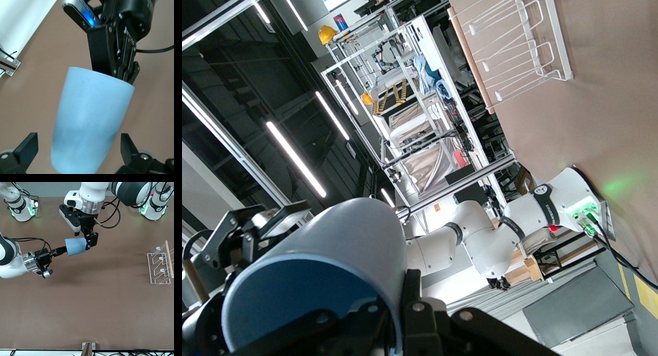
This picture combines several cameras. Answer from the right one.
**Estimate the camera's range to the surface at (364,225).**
5.7 inches

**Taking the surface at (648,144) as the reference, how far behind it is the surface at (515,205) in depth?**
12.9 inches

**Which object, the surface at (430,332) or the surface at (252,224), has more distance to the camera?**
The surface at (252,224)

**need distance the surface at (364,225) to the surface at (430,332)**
2.6 inches

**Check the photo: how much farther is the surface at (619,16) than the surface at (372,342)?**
13.6 inches

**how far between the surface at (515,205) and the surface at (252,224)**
27.2 inches

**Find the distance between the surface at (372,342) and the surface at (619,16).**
21.9 inches

